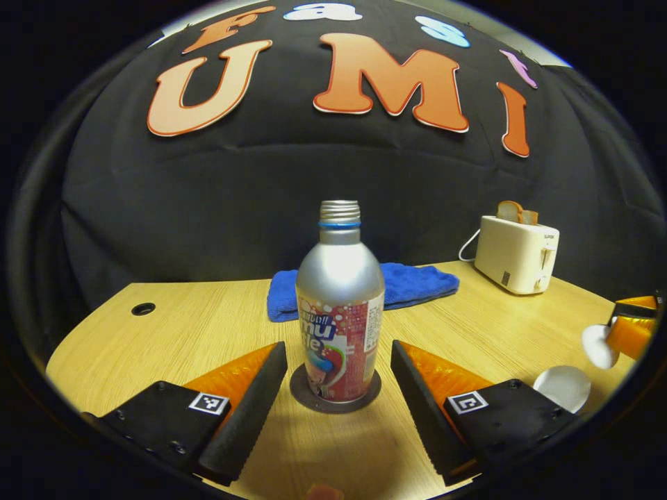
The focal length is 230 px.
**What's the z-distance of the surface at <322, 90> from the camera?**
13.5 inches.

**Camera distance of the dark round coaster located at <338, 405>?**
6.5 inches.

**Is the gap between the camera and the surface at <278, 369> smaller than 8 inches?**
Yep.

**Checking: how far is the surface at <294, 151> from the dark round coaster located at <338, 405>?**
18.0 inches.

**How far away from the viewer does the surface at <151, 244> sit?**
15.5 inches.

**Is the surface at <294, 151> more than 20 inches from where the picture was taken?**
Nope.

